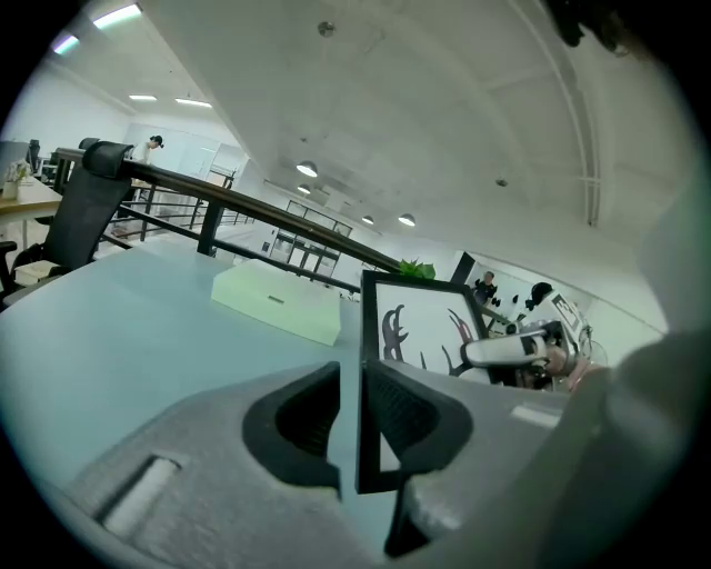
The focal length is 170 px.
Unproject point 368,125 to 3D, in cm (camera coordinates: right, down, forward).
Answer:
(26.5, -301.8, 256.5)

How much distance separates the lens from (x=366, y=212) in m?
6.351

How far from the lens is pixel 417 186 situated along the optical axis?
4002 millimetres

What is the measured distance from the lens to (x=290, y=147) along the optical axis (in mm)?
3646

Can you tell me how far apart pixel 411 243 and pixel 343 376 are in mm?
5950

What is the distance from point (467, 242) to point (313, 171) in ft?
13.371

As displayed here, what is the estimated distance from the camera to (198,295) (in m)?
0.313

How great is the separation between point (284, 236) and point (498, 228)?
271.21 inches

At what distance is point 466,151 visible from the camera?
7.551 feet

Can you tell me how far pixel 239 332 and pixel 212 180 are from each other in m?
5.607

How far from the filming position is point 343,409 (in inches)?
9.04

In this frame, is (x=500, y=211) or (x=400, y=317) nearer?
(x=400, y=317)

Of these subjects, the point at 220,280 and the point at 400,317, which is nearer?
the point at 400,317

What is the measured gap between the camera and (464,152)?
2.343 meters

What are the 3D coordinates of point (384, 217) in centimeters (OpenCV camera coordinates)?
(119.1, -249.0, 632.4)

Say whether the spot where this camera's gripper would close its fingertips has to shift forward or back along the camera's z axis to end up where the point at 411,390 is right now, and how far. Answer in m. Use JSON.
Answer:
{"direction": "back", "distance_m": 0.047}

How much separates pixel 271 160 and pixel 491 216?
20.233ft

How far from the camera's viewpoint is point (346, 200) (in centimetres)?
584.0

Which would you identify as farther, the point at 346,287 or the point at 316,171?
the point at 316,171

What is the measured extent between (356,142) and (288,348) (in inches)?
169.93

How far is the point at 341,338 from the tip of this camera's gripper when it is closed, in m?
0.360

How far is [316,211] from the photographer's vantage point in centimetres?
614.6

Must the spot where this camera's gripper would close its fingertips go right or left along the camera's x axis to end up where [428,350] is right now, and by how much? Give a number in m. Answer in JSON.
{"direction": "right", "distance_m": 0.062}

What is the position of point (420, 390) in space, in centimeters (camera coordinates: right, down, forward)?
(2.8, 4.7, 6.2)

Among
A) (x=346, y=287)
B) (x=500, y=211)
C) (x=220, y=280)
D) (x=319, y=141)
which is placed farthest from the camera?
(x=319, y=141)

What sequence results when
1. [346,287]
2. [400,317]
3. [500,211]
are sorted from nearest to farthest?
1. [400,317]
2. [346,287]
3. [500,211]

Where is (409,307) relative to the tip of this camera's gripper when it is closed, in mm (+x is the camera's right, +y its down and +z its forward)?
(51, -25, 64)
